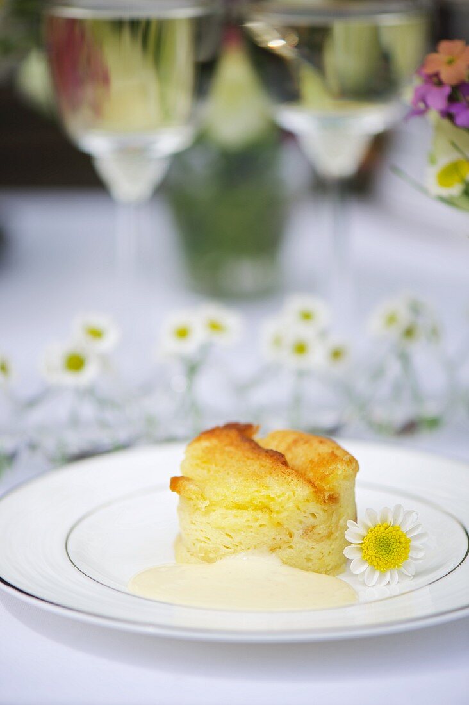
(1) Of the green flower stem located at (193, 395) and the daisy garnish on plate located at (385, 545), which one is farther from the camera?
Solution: The green flower stem is farther.
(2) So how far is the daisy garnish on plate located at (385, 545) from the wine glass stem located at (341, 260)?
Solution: Best guess: 12.1 inches.
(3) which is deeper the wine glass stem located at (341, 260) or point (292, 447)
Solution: Looks like the wine glass stem located at (341, 260).
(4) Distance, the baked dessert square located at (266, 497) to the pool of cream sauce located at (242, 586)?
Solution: It comes to 1.3 inches.
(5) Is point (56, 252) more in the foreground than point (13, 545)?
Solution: No
